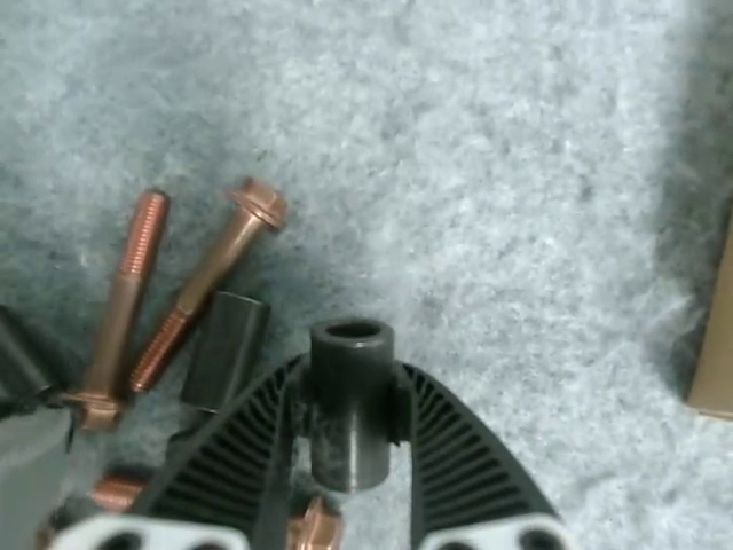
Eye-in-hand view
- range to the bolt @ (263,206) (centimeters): 15.4
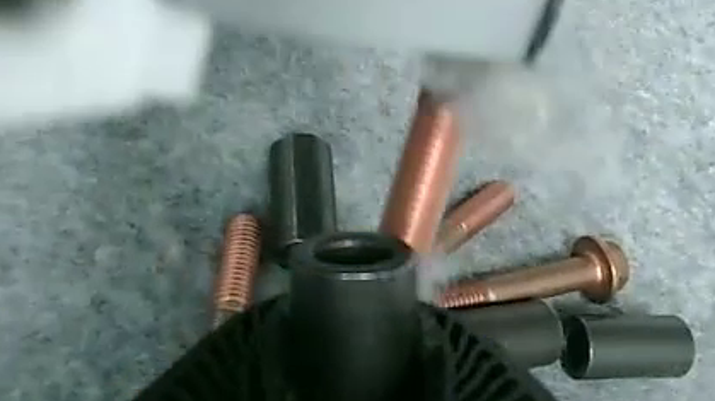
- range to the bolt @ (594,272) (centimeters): 21.9
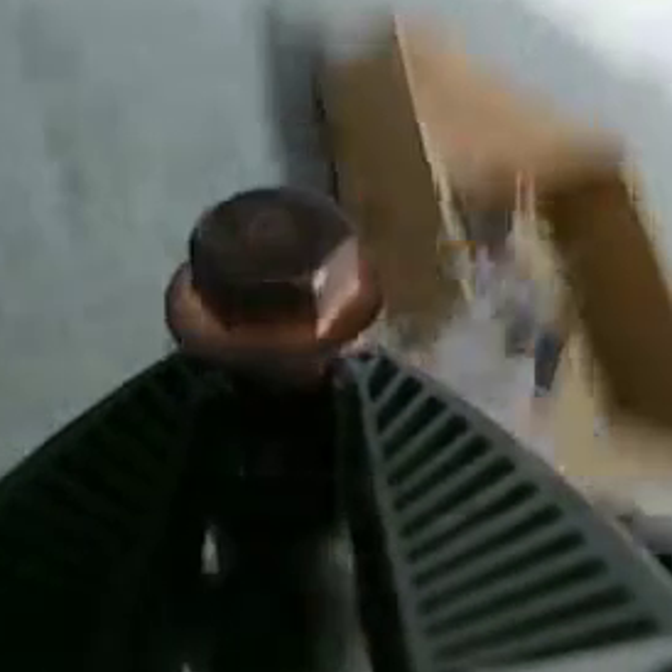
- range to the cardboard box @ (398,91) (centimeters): 38.1
